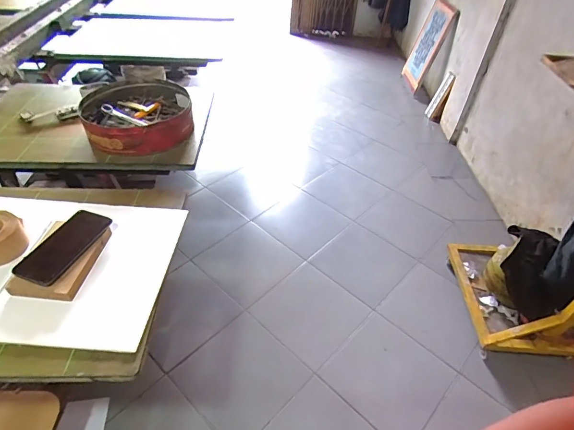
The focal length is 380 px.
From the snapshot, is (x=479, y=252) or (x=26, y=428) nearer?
(x=26, y=428)

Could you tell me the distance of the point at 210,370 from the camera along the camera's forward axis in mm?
1418

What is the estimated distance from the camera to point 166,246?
2.233 feet

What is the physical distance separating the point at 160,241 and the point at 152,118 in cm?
41.2

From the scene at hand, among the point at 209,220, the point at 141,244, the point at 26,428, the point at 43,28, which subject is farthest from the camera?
the point at 209,220

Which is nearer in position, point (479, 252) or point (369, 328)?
point (369, 328)

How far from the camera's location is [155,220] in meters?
0.728

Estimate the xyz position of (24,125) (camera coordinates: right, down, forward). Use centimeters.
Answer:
(-67.5, -23.1, 97.1)

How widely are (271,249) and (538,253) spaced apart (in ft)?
3.712

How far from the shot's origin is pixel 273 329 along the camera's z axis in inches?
62.06

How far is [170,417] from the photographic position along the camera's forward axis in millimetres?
1328

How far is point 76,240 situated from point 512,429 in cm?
67.4

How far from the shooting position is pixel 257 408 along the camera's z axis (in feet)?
4.483

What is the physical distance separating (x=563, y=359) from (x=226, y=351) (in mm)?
1277

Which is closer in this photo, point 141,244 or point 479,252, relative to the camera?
point 141,244

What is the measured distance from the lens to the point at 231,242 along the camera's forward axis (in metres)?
1.926

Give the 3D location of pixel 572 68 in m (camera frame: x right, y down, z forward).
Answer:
(0.802, -0.410, 1.061)

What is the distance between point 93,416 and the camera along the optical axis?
1283 millimetres

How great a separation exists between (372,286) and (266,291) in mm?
493

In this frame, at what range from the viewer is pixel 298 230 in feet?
6.526

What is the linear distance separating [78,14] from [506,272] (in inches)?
79.41

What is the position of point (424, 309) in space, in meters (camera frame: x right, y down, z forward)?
(0.614, 0.420, 1.683)

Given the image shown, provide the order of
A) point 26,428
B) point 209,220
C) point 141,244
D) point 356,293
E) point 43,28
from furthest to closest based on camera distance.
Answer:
1. point 209,220
2. point 356,293
3. point 43,28
4. point 26,428
5. point 141,244
